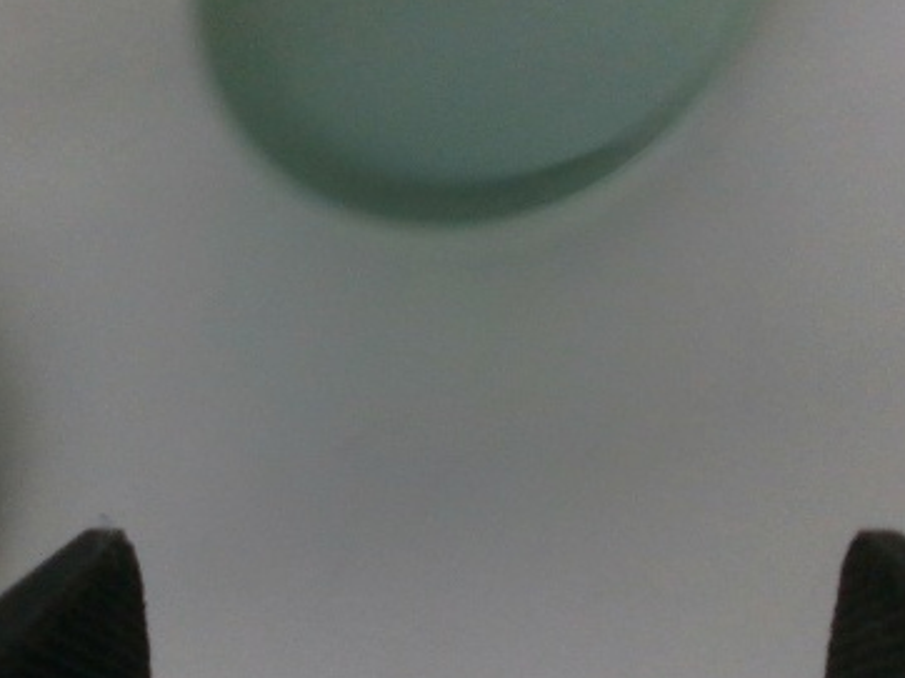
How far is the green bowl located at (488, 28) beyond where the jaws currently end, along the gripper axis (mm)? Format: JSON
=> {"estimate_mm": 279}
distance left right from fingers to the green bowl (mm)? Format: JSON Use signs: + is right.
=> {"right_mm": 14}
